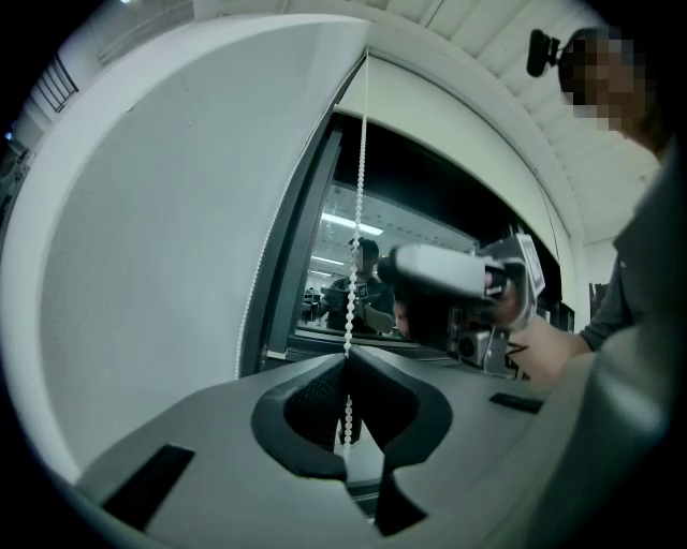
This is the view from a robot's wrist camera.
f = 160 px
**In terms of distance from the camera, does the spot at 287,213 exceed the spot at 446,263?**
yes

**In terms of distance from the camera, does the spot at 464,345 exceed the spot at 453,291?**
yes

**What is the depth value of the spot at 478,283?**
Around 10.7cm.

